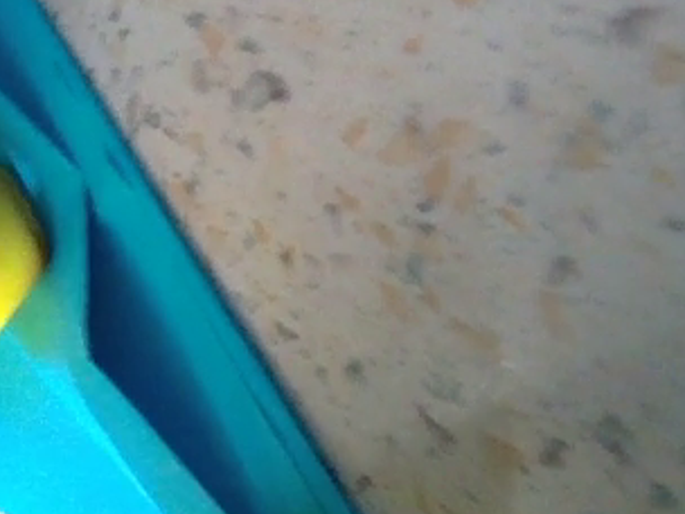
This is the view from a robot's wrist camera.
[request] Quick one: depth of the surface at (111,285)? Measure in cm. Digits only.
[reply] 10
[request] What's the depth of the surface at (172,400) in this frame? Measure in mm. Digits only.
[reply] 96
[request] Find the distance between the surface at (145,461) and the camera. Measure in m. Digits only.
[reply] 0.10
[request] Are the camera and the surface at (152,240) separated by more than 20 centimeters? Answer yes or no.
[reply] no
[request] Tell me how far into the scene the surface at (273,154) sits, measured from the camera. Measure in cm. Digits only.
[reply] 8
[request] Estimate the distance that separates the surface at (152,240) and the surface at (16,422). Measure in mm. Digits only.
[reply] 46
